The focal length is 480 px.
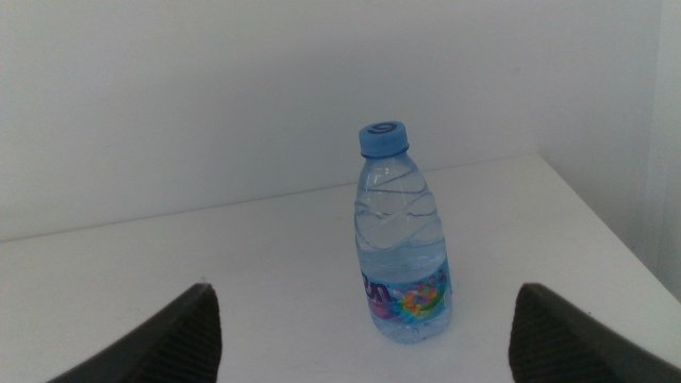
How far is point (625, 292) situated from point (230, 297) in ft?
1.120

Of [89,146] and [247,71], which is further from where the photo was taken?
[89,146]

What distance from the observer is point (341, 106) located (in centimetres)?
61.7

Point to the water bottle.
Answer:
(402, 250)

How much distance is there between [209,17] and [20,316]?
1.267 feet

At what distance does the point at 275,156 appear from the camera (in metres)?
0.651

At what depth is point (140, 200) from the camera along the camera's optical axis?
68.5 centimetres

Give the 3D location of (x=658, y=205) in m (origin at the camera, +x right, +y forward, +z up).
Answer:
(0.410, 0.624, -0.020)

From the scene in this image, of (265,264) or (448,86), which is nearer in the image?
(265,264)

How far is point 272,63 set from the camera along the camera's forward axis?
59.4 cm

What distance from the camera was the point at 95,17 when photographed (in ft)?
1.891

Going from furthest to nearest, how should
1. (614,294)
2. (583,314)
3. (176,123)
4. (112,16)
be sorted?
(176,123) → (112,16) → (614,294) → (583,314)

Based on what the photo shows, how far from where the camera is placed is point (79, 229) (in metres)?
0.705

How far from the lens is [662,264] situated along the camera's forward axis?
63.4 centimetres

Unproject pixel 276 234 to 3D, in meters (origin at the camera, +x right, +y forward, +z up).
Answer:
(-0.076, 0.569, -0.052)

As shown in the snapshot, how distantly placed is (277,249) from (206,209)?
19.2cm

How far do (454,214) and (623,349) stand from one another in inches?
17.90

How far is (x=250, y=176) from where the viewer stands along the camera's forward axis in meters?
0.664
